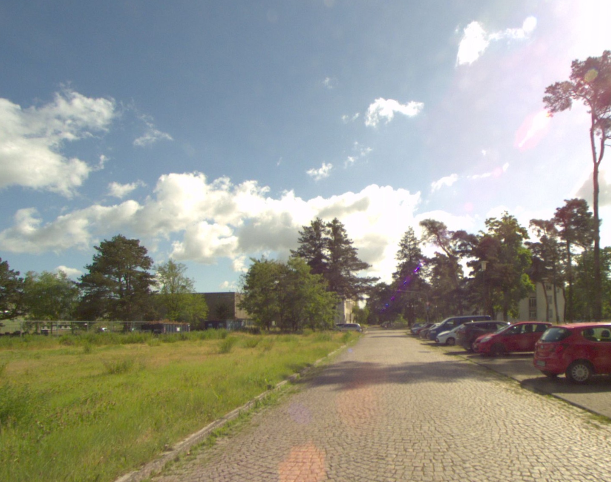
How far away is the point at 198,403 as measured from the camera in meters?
7.03

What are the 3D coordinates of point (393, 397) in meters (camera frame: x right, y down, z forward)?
(2.00, 3.48, 8.08)

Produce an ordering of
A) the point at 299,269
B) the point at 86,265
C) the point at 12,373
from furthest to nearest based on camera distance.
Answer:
the point at 86,265
the point at 299,269
the point at 12,373

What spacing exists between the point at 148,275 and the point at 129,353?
60.9 meters

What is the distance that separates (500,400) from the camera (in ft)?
24.1

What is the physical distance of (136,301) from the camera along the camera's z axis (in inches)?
3033

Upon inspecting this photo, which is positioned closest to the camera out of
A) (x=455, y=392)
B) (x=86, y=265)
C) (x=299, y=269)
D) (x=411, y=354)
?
(x=455, y=392)

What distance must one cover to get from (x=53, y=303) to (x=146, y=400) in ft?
287

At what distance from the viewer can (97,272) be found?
73.5 metres

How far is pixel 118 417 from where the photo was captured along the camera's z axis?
6175 millimetres

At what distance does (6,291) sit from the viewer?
86.2 m

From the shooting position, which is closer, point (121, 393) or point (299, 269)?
point (121, 393)

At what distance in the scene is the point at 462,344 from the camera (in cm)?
1784

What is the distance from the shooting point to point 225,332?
36.4m

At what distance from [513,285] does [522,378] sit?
5166 centimetres

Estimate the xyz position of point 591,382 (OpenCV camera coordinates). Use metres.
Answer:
(6.71, 3.21, 7.64)

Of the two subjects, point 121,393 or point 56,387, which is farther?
point 56,387

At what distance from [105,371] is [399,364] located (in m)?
10.6

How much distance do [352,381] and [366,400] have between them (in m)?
2.12

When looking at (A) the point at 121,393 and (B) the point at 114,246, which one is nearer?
(A) the point at 121,393

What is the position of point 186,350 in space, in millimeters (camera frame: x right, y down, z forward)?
(-6742, 6516, 23562)

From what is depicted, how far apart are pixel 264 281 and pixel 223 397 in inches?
1688

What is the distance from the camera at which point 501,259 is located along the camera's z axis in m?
55.9
